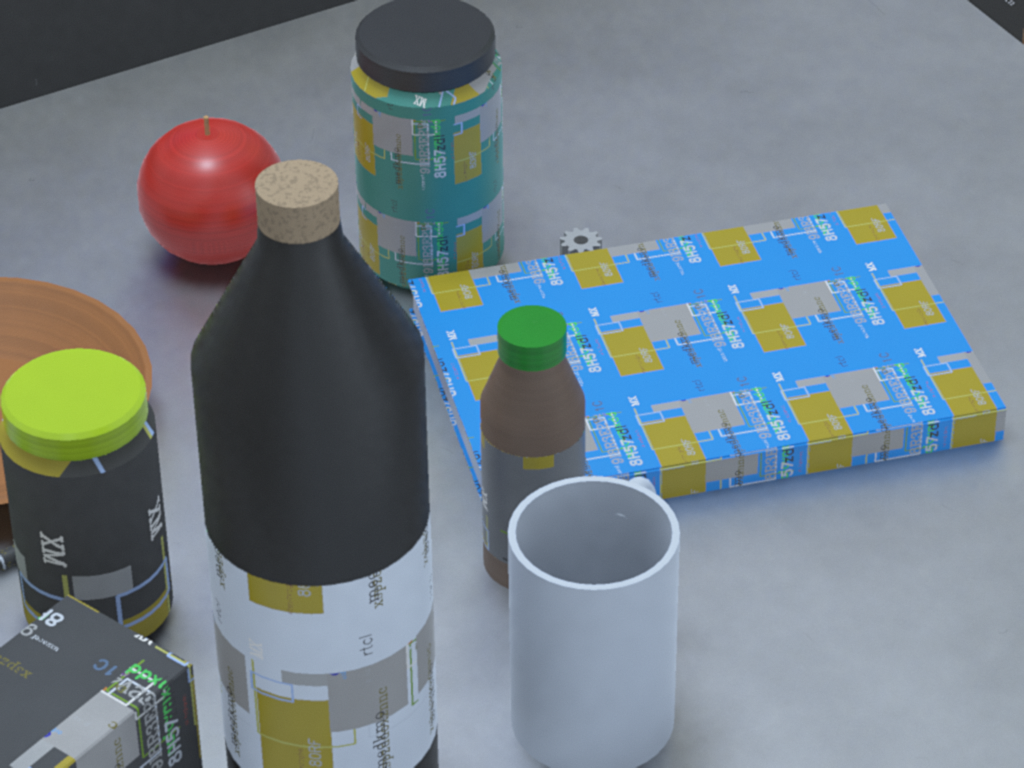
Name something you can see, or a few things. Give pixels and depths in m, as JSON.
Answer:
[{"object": "book", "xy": [730, 351], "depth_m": 1.564}, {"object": "mug", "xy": [593, 635], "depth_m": 1.320}]

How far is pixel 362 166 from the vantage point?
1.60 m

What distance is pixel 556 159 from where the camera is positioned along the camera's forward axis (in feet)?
5.66

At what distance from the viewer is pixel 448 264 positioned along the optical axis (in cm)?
161.8

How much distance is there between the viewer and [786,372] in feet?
5.09

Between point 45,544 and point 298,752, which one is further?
point 45,544

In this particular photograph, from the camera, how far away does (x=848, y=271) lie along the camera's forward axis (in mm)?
1613

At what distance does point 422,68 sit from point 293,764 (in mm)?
396

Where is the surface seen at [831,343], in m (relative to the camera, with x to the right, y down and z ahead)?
(0.154, -0.020, 1.568)

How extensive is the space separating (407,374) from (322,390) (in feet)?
0.12

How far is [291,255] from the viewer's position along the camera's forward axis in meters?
1.17

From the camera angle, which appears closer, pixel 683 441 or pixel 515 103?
pixel 683 441

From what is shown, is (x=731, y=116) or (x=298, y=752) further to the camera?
(x=731, y=116)

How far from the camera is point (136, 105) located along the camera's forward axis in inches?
69.61

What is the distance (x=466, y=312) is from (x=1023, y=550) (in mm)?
299

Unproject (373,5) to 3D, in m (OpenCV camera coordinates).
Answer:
(-0.079, -0.215, 1.845)

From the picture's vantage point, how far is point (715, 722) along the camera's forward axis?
1395 mm

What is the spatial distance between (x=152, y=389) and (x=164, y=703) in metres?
0.29
